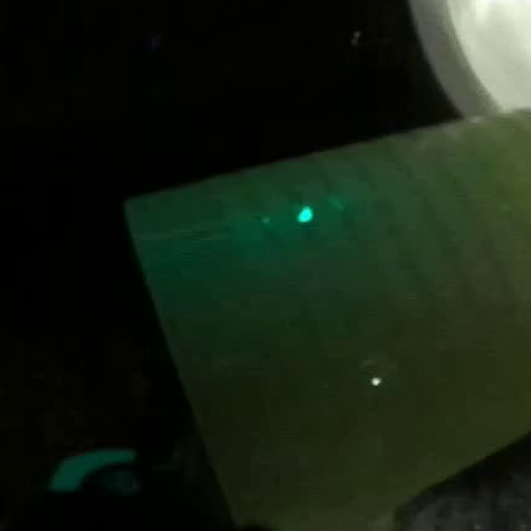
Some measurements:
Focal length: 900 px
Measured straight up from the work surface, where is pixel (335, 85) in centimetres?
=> 0.0 centimeters
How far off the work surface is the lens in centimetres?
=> 20.6 centimeters
